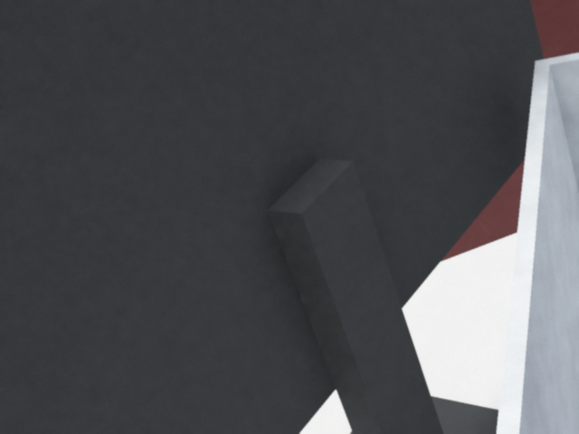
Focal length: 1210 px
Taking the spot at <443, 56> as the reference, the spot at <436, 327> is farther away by 19.6 cm.
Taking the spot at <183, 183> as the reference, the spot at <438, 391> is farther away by 31.3 cm.
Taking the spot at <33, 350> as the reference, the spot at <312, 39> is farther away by 14.4 cm.
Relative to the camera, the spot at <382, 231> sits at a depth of 78.8 cm.
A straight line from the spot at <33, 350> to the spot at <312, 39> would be 25.9 cm long.
